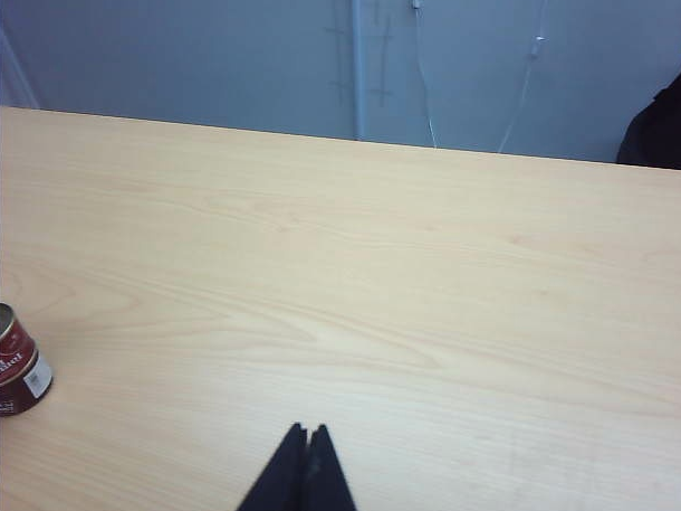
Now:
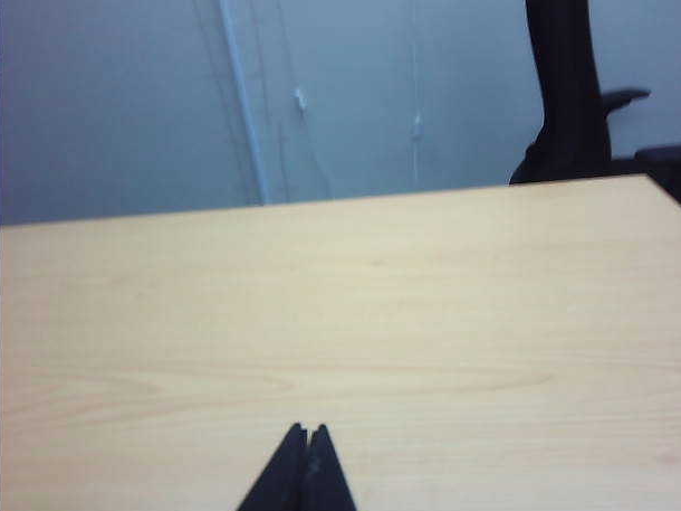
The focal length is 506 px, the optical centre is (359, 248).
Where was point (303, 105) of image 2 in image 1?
[417, 2]
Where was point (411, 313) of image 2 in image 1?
[554, 308]
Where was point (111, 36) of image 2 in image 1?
out of view
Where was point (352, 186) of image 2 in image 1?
[451, 99]
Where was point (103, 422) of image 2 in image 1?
[267, 362]
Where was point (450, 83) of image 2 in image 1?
[586, 0]
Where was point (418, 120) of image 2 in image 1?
[539, 37]
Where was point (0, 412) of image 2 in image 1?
[173, 331]
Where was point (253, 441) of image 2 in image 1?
[406, 414]
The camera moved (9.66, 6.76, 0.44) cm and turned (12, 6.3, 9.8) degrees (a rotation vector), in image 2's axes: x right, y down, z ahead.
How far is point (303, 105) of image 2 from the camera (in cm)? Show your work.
In image 1: (417, 2)
Lens distortion: small
Without the rotation = (417, 2) rotated by (-12, -6.3, -9.8) degrees = (328, 121)
Parallax in x = 328 − 303 = 25 px
Pixels from centre = 328 − 359 = -31 px
Depth = (focal length × move right − pixels from centre × move ahead) ÷ parallax = (506 × 9.66 − (-31) × 0.44) ÷ 25 = (4887.96 − (-13.64)) ÷ 25 = 4901.6 ÷ 25 = 196.1 cm
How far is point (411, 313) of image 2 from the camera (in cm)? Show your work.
In image 1: (554, 308)
Lens distortion: small
Without the rotation = (554, 308) rotated by (-12, -6.3, -9.8) degrees = (515, 385)
Parallax in x = 515 − 411 = 104 px
Pixels from centre = 515 − 359 = 156 px
Depth = (focal length × move right − pixels from centre × move ahead) ÷ parallax = (506 × 9.66 − 156 × 0.44) ÷ 104 = (4887.96 − 68.64) ÷ 104 = 4819.32 ÷ 104 = 46.3 cm
